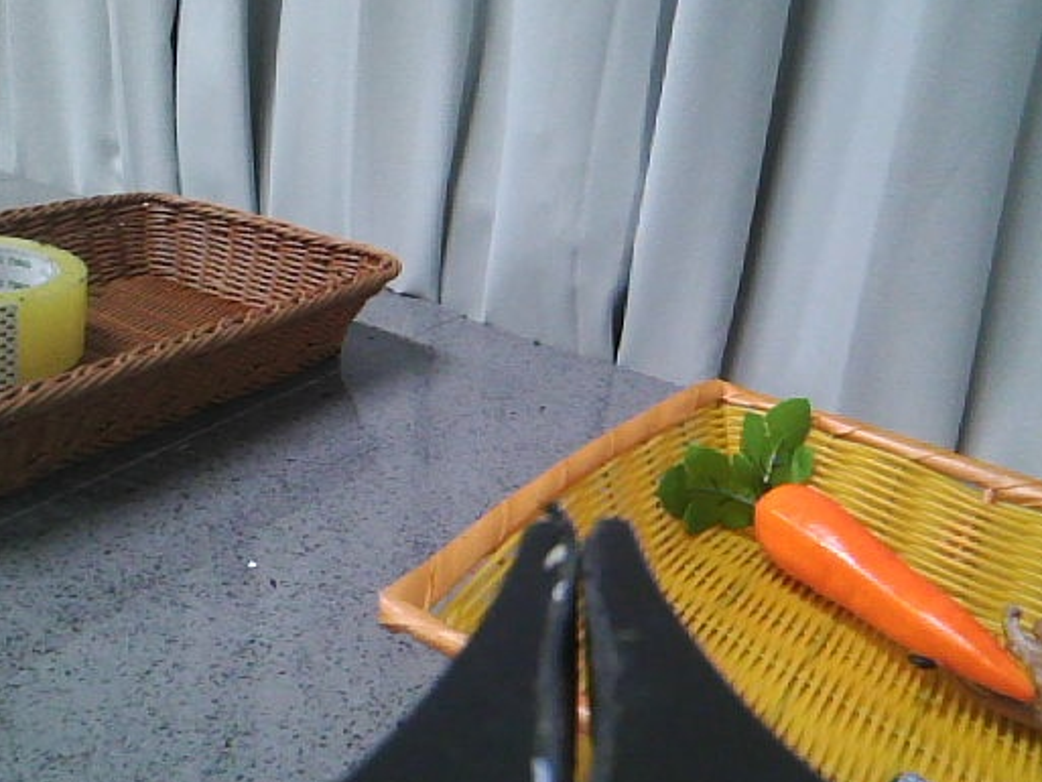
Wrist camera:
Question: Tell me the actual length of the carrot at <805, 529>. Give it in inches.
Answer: 5.5 inches

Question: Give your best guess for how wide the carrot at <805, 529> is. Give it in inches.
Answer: 1.2 inches

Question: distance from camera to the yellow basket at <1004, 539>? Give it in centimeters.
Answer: 47.4 centimeters

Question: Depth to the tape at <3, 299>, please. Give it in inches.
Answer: 20.5 inches

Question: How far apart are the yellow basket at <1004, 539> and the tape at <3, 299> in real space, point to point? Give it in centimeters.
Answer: 51.5 centimeters

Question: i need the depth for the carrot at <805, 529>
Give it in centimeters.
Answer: 46.1 centimeters

